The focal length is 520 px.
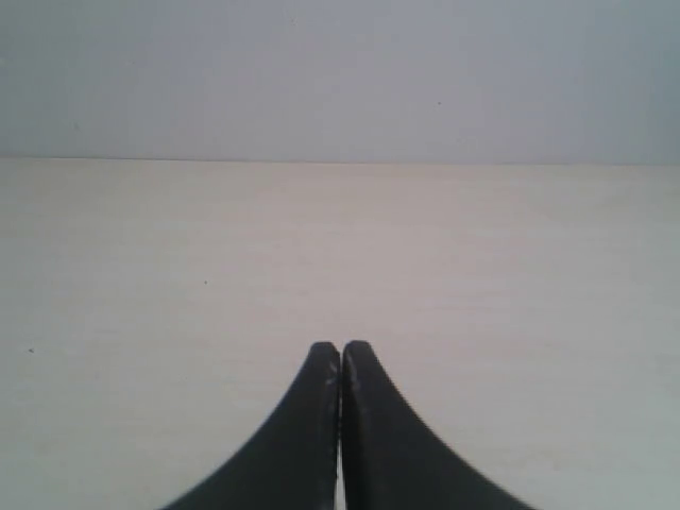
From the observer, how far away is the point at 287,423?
8.2 centimetres

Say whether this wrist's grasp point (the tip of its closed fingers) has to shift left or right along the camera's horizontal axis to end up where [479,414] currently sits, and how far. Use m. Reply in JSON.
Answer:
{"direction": "right", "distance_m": 0.091}

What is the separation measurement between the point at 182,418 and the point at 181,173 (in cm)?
38.0

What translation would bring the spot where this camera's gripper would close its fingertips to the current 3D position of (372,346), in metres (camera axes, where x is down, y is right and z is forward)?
(0.051, 0.024, 0.277)

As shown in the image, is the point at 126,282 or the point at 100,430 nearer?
the point at 100,430

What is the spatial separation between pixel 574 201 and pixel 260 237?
35.8cm

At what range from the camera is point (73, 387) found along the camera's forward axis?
0.362m

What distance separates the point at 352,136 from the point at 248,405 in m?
0.402

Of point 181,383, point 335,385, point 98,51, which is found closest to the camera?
point 335,385

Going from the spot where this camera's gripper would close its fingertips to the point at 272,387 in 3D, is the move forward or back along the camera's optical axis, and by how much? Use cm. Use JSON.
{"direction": "forward", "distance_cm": 24.3}

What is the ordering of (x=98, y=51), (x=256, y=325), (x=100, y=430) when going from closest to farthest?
1. (x=100, y=430)
2. (x=256, y=325)
3. (x=98, y=51)

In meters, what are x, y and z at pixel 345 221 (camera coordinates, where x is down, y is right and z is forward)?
(-0.015, 0.008, 0.557)

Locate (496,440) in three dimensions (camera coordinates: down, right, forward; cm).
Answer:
(12.8, 9.9, 33.1)

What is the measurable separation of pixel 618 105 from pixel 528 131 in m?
0.104

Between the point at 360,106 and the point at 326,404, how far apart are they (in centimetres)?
58.5

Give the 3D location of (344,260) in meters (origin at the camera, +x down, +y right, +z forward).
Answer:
(0.024, 0.006, 0.494)

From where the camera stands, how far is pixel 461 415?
0.346 meters

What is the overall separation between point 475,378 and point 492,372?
15mm

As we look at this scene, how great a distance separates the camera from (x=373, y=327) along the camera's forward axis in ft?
1.365

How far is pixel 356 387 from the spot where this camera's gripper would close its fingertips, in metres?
0.026

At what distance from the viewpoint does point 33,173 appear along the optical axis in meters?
0.644

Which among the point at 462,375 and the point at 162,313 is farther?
the point at 162,313

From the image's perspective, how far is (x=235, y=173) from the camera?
655 mm

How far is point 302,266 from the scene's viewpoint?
48.6 centimetres

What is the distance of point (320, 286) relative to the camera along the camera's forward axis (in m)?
0.460

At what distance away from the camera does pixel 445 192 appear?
2.023 feet

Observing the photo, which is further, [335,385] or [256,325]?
[256,325]
